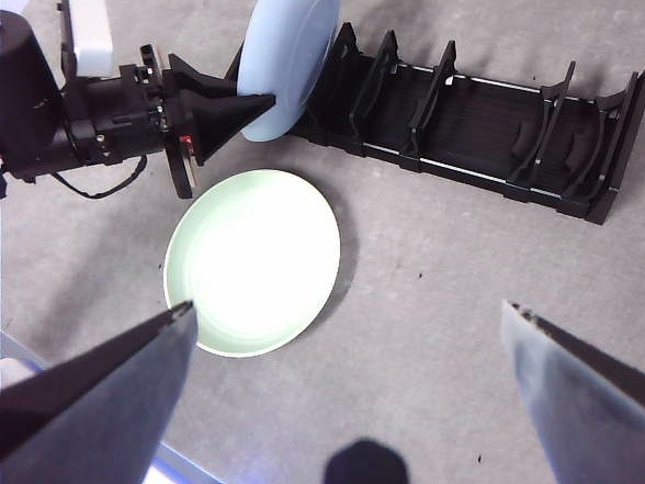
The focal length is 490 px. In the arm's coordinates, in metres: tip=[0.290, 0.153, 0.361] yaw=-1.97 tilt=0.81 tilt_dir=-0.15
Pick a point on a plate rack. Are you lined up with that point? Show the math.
Plate rack: pixel (494, 123)
Where the gripper would land if lowered straight down: (454, 399)
Error right in the image ≈ 0.059 m
Error up in the image ≈ 0.266 m
Image right, in the arm's axes = (cos(yaw), sin(yaw)) = (cos(-1.97), sin(-1.97)) = (-0.389, -0.921)
Image up, in the arm's axes = (-sin(yaw), cos(yaw)) = (0.921, -0.389)
Move = error right × image right + error up × image up = 0.059 × (-0.389, -0.921) + 0.266 × (0.921, -0.389) = (0.222, -0.158) m
New position = tip + move = (0.290, 0.153) + (0.222, -0.158) = (0.512, -0.005) m
Length of the move = √(0.222² + (-0.158)²) = 0.272 m
Lined up (within 0.02 m)? 0.272 ≥ 0.02, so no
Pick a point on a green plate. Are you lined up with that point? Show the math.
Green plate: pixel (252, 259)
Where the gripper would land if lowered straight down: (454, 399)
Error right in the image ≈ -0.208 m
Error up in the image ≈ 0.144 m
Image right, in the arm's axes = (cos(yaw), sin(yaw)) = (cos(-1.97), sin(-1.97)) = (-0.389, -0.921)
Image up, in the arm's axes = (-sin(yaw), cos(yaw)) = (0.921, -0.389)
Move = error right × image right + error up × image up = -0.208 × (-0.389, -0.921) + 0.144 × (0.921, -0.389) = (0.214, 0.136) m
New position = tip + move = (0.290, 0.153) + (0.214, 0.136) = (0.504, 0.289) m
Length of the move = √(0.214² + 0.136²) = 0.254 m
Lined up (within 0.02 m)? 0.254 ≥ 0.02, so no
